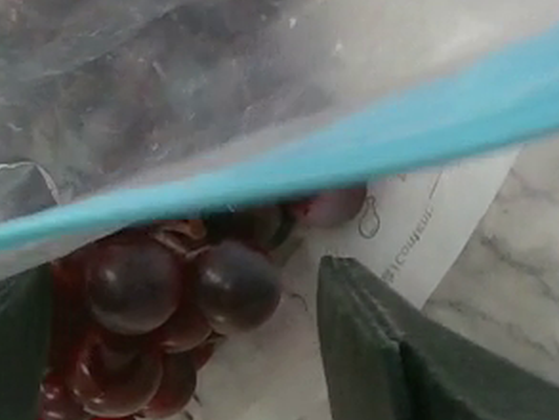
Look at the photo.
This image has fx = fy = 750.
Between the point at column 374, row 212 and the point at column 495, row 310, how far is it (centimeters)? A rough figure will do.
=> 4
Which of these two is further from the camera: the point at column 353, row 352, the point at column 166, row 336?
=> point at column 166, row 336
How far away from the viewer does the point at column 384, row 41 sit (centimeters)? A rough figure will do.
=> 19
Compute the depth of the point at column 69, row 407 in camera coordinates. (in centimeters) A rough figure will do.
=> 16
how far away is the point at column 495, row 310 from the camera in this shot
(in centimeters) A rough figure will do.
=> 17
